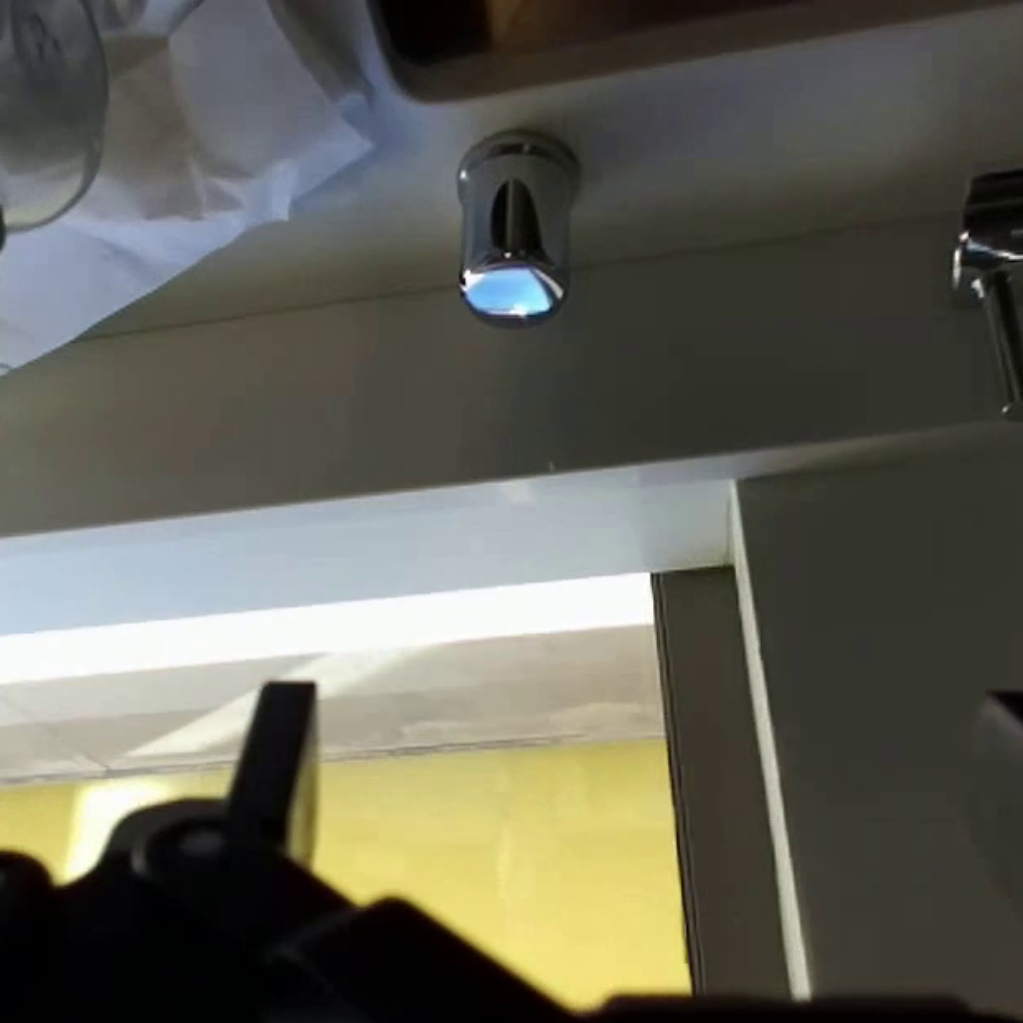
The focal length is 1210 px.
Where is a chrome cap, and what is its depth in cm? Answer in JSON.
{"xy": [518, 231], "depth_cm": 43.9}
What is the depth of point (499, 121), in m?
0.448
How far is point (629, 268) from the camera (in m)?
0.512
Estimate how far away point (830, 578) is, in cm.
46.2
